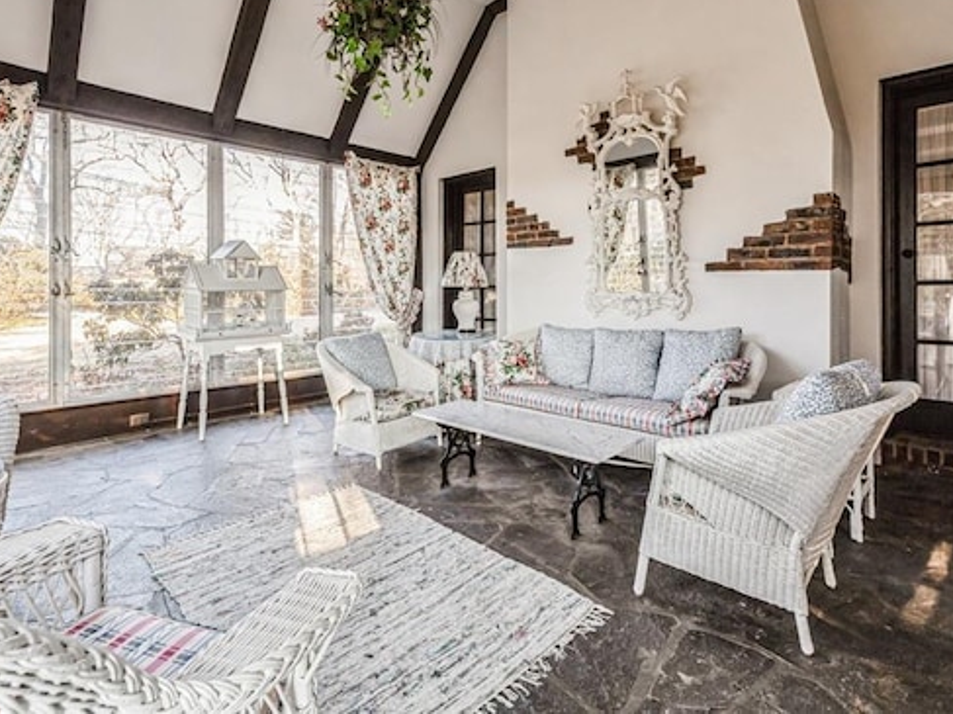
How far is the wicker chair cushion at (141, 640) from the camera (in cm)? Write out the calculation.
Edge pixels: (73, 623), (195, 656)
Real size ≈ 26.2 cm
Apparent size = √((195 - 73)² + (656 - 623)²) = 126 px
Focal length ≈ 570 px
Distance from the camera = focal length × real size / apparent size = 570 × 26.2 / 126 = 118.5 cm
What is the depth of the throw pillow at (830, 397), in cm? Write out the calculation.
Edge pixels: (776, 417), (873, 395)
Real size ≈ 32.9 cm
Apparent size = √((873 - 776)² + (417 - 395)²) = 99 px
Distance from the camera = focal length × real size / apparent size = 570 × 32.9 / 99 = 189.4 cm
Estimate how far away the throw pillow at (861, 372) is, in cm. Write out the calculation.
Edge pixels: (837, 364), (877, 398)
Real size ≈ 18.7 cm
Apparent size = √((877 - 837)² + (398 - 364)²) = 52 px
Distance from the camera = focal length × real size / apparent size = 570 × 18.7 / 52 = 205.0 cm
